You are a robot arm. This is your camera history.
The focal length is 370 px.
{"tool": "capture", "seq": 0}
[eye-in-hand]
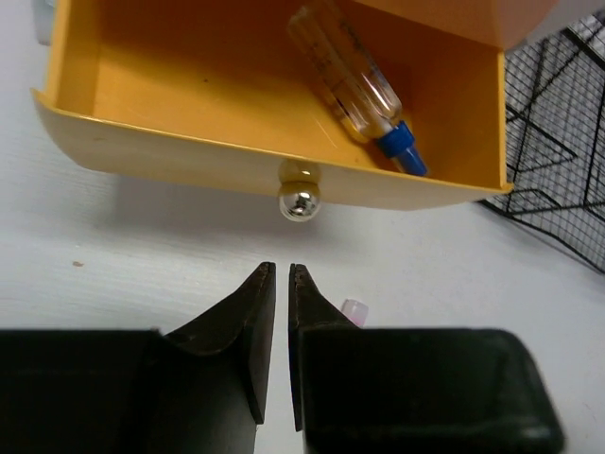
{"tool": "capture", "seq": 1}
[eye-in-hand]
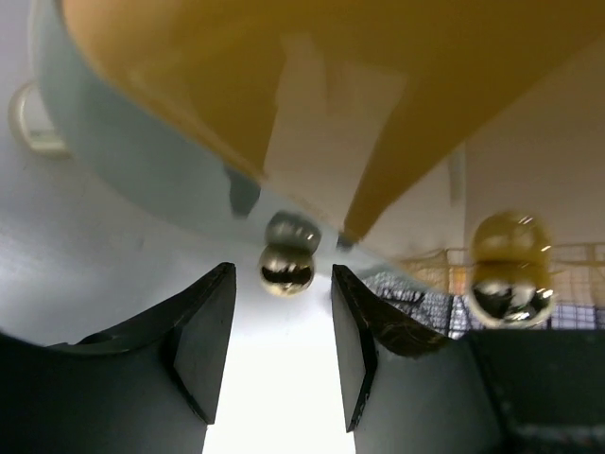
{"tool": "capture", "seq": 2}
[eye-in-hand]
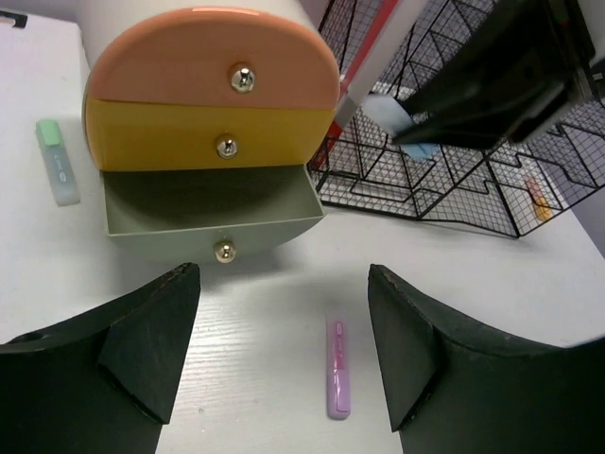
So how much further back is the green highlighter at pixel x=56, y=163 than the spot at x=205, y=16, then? Approx. 0.170 metres
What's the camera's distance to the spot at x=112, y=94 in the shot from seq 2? Approx. 0.273 metres
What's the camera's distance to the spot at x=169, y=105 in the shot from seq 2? Approx. 0.296 metres
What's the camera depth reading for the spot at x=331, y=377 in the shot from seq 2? Approx. 0.398 metres
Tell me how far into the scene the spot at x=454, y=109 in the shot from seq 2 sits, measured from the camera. Approx. 0.252 metres
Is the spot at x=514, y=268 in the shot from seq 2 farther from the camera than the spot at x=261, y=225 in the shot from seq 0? Yes
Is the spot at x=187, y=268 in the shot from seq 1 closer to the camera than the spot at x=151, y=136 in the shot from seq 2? Yes
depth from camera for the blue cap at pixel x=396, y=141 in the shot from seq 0 Approx. 0.237 metres
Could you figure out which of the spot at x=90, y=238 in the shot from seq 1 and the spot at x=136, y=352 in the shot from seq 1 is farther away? The spot at x=90, y=238 in the shot from seq 1
